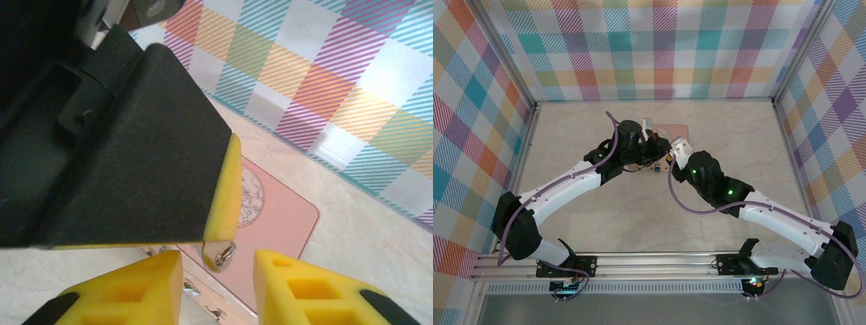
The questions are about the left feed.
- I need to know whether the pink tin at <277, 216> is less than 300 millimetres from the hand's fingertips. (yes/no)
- yes
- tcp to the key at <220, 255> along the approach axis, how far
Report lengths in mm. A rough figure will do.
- It's 7 millimetres.
